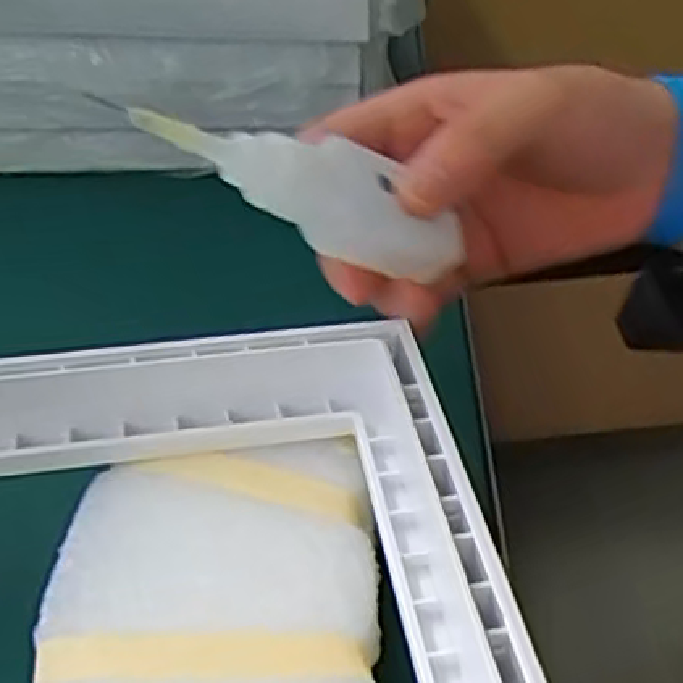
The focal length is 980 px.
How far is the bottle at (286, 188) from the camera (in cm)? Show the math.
Endpoints: (126, 110), (463, 259)
True span ~ 10.4 cm
Span in pixels = sqrt((463 - 126)**2 + (259 - 110)**2) = 368 px
Depth = focal length * true span / span in pixels = 980 * 10.4 / 368 = 27.7 cm
